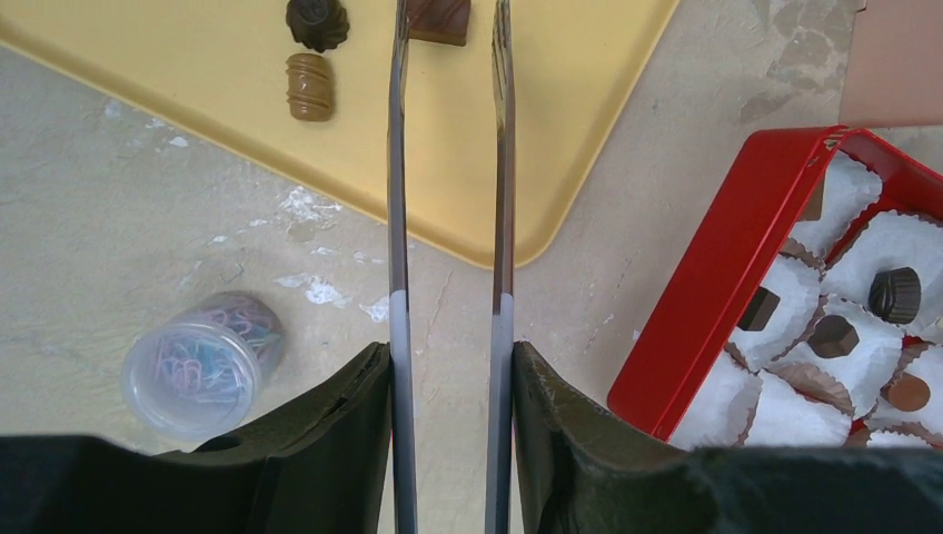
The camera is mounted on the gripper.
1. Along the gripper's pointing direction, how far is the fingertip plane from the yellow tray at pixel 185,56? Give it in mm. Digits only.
153
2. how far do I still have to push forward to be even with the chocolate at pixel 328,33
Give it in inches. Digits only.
6.3
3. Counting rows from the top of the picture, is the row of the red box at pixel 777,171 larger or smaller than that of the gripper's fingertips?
smaller
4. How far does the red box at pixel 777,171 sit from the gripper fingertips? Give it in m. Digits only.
0.202
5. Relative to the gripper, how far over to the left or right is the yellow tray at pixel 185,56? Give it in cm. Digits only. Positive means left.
13.7
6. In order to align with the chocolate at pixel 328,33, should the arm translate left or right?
left
